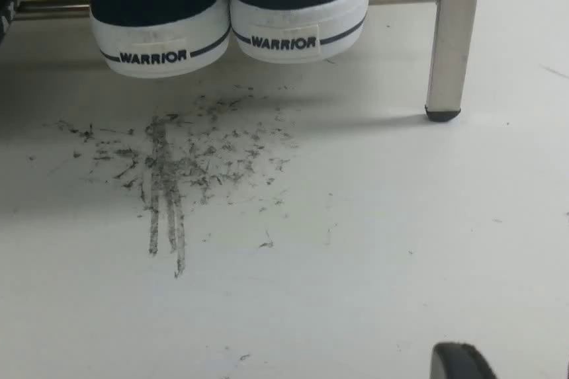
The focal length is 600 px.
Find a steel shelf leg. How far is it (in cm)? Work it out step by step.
Position in the image: (448, 60)
Edges: (431, 58), (467, 62)
Size in the image = √((467 - 431)² + (62 - 58)²) = 36 px
Real size ≈ 2.1 cm
Depth = focal length · real size / size in the image = 600 · 2.1 / 36 = 35.0 cm
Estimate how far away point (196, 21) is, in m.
0.293
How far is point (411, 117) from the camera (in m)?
0.391
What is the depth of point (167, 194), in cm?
34.7
